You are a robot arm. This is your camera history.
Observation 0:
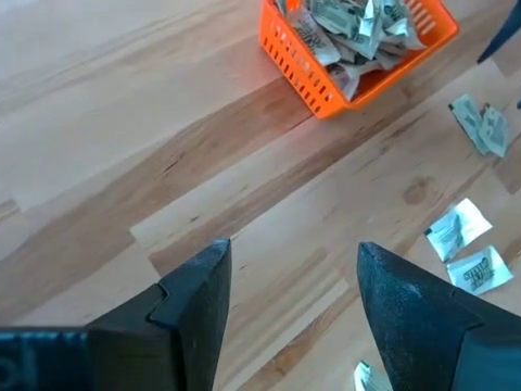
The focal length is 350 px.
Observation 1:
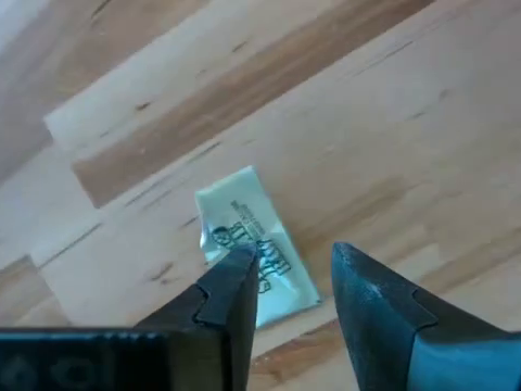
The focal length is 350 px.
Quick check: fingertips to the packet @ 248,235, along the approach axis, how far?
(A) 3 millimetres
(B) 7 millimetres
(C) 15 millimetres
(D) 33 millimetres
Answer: (D) 33 millimetres
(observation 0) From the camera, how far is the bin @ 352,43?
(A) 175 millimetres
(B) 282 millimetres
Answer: (B) 282 millimetres
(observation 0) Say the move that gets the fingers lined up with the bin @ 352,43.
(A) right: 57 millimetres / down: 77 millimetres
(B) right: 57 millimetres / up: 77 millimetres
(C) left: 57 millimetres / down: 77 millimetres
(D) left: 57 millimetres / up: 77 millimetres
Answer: (B) right: 57 millimetres / up: 77 millimetres
